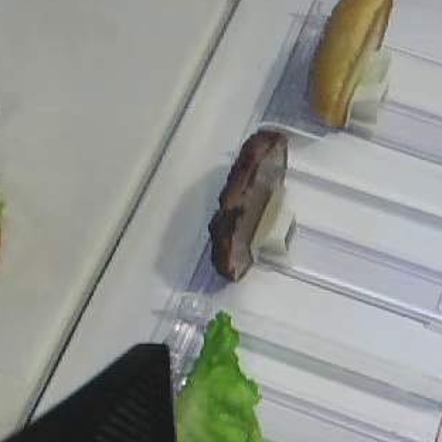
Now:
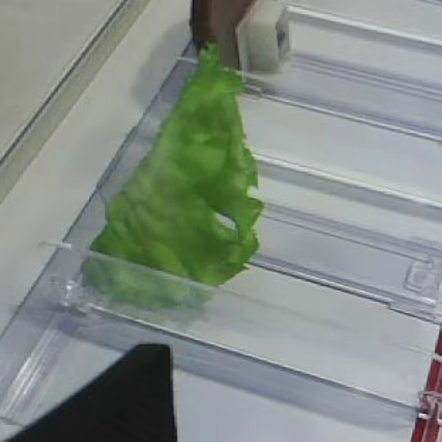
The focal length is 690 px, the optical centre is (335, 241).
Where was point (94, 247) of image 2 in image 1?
out of view
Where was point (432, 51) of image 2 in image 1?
[424, 221]
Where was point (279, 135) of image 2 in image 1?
[287, 315]
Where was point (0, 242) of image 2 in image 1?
hidden
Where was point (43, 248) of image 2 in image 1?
hidden
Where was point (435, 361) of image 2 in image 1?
out of view
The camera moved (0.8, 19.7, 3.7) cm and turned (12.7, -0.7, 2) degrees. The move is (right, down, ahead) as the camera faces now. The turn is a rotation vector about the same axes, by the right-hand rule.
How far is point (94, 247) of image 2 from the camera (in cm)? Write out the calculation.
Same point in image 1: out of view, so can't triangulate
Depth ≈ 31.0 cm
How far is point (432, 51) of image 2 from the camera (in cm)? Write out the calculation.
Same point in image 1: (424, 221)
Lens distortion: small
With the camera's turn undone = (424, 221) rotated by (-12.7, 0.7, -2) degrees = (436, 372)
Parallax in y = 372 - 51 = 321 px
Pixels from centre = 372 - 241 = 131 px
Depth = (focal length × move down - pixels from centre × move ahead) / parallax = (690 × 19.7 - 131 × 3.7) / 321 = (13593 - 484.7) / 321 = 13108.3 / 321 = 40.8 cm
